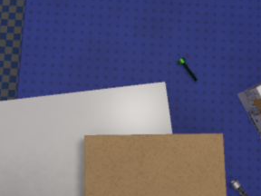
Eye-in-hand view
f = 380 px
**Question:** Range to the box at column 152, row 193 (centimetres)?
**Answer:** 41.1 centimetres

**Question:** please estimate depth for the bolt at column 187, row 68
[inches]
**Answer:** 19.9 inches

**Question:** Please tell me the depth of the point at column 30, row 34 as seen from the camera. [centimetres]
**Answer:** 50.5 centimetres

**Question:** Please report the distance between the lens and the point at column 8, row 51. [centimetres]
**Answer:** 120.9 centimetres

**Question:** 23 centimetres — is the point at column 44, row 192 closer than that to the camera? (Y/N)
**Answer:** N

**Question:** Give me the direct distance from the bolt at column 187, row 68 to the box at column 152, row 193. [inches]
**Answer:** 7.0 inches

